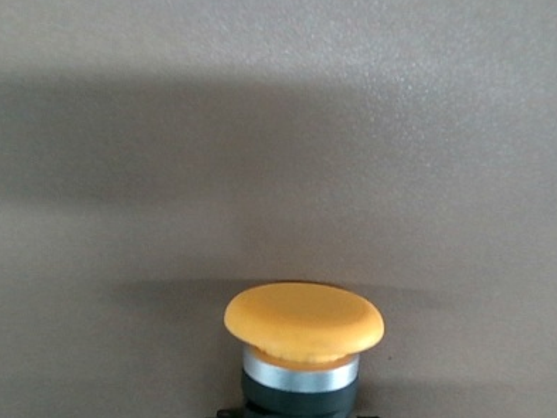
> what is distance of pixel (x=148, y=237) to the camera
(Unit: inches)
The camera is 5.7 in from pixel (x=148, y=237).
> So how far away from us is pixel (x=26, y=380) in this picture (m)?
About 0.152 m from the camera.
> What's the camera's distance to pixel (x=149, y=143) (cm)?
Somewhere near 14.1 cm.
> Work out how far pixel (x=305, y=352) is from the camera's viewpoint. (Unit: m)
0.127 m from the camera.
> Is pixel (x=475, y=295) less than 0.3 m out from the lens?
yes
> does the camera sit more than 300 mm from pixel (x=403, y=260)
no
